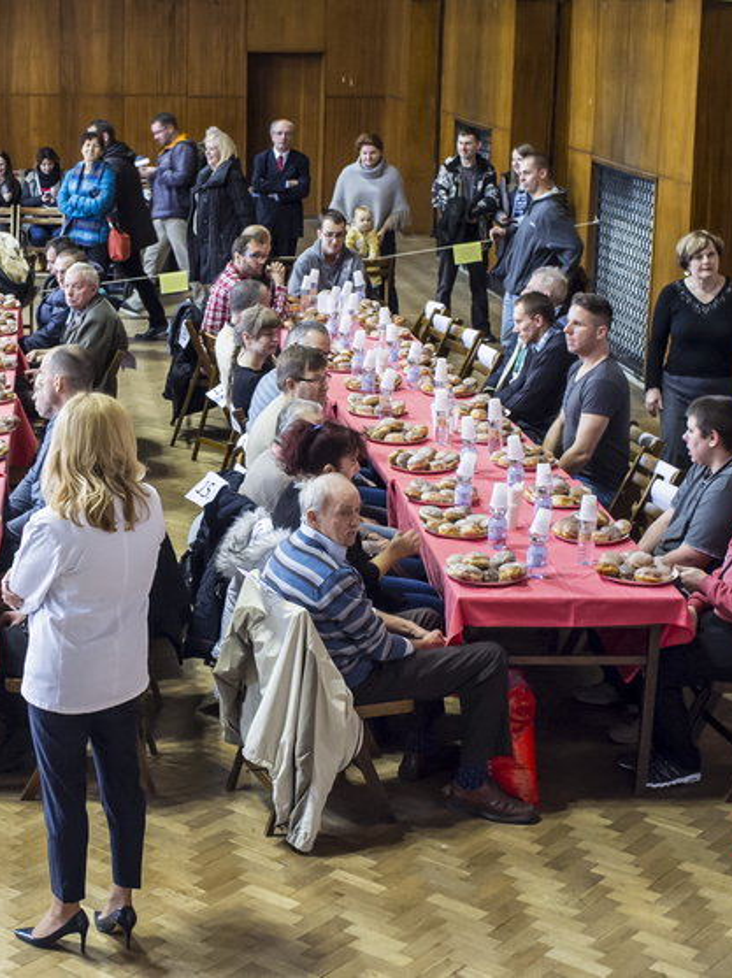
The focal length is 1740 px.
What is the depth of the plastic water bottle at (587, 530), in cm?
642.6
